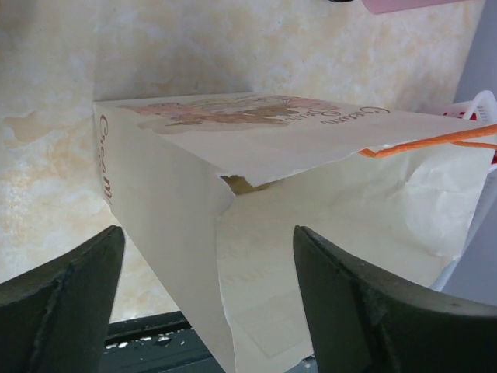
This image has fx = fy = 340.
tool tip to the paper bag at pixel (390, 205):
10.1 inches
